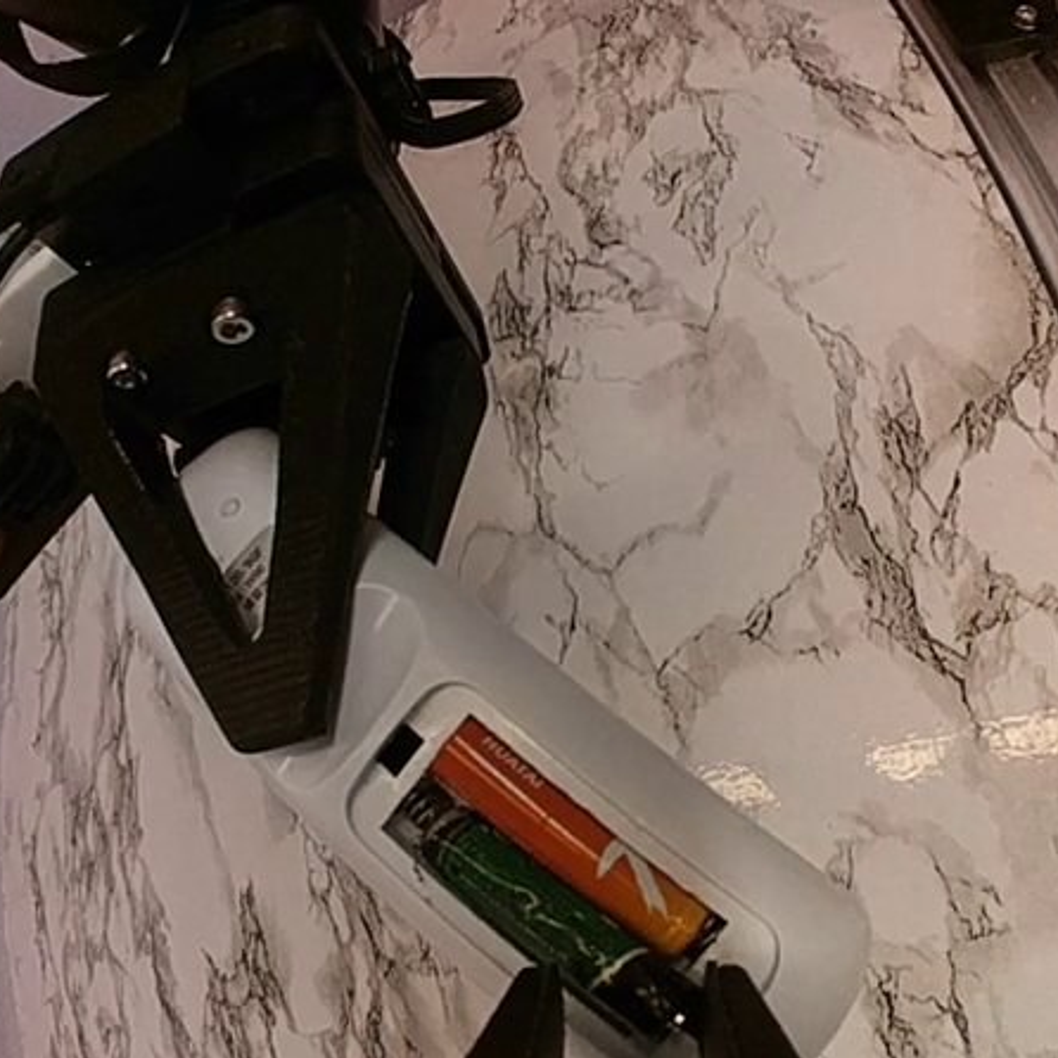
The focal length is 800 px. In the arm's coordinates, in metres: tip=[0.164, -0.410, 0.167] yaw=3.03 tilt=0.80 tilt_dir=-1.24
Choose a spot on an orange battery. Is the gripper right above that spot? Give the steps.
Orange battery: at (485, 772)
Where the gripper would land: (637, 999)
Offset right in the image ≈ -0.019 m
Offset up in the image ≈ 0.030 m
Image right, in the arm's axes = (cos(yaw), sin(yaw)) = (cos(3.03), sin(3.03)) = (-0.994, 0.111)
Image up, in the arm's axes = (-sin(yaw), cos(yaw)) = (-0.111, -0.994)
Move = offset right · image right + offset up · image up = -0.019 · (-0.994, 0.111) + 0.030 · (-0.111, -0.994) = (0.016, -0.032) m
New position = tip + move = (0.164, -0.410) + (0.016, -0.032) = (0.180, -0.442) m
Length of the move = √(0.016² + (-0.032)²) = 0.036 m
Lined up (within 0.02 m)? 0.036 ≥ 0.02, so no
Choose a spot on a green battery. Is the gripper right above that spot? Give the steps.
Green battery: at (496, 878)
Where the gripper would land: (637, 999)
Offset right in the image ≈ -0.018 m
Offset up in the image ≈ 0.016 m
Image right, in the arm's axes = (cos(yaw), sin(yaw)) = (cos(3.03), sin(3.03)) = (-0.994, 0.111)
Image up, in the arm's axes = (-sin(yaw), cos(yaw)) = (-0.111, -0.994)
Move = offset right · image right + offset up · image up = -0.018 · (-0.994, 0.111) + 0.016 · (-0.111, -0.994) = (0.016, -0.018) m
New position = tip + move = (0.164, -0.410) + (0.016, -0.018) = (0.180, -0.428) m
Length of the move = √(0.016² + (-0.018)²) = 0.024 m
Lined up (within 0.02 m)? 0.024 ≥ 0.02, so no
